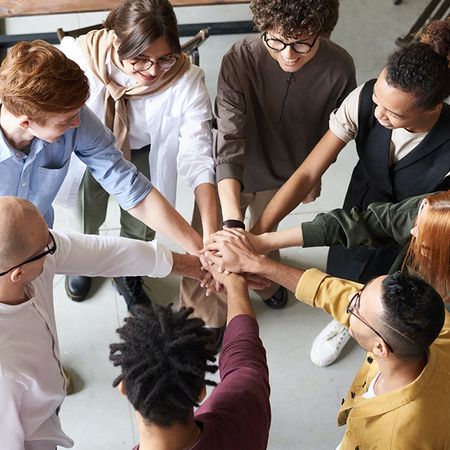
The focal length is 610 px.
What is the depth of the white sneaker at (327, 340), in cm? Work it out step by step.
Opposite edges: (342, 324), (315, 365)
Actual size across the view ≈ 21.4 cm
Apparent size = √((342 − 315)² + (365 − 324)²) = 49 px
Depth = focal length × actual size ÷ apparent size = 610 × 21.4 ÷ 49 = 266.4 cm
